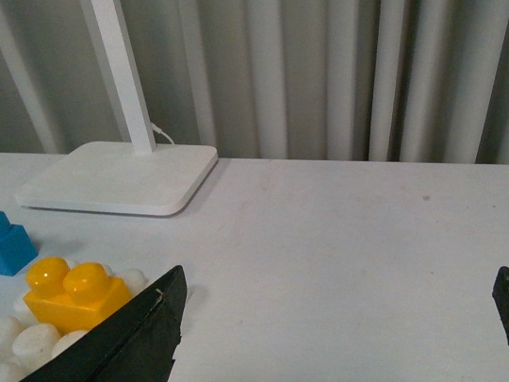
- wrist view, how much up or down to line the jaws with the yellow block? A rough figure will do.
- down: 5 inches
- how far forward must the claw go to be level with the yellow block
A rough figure will do.
- 4 inches
- Check: the yellow block lies to the left of the end effector? (Y/N)
- Y
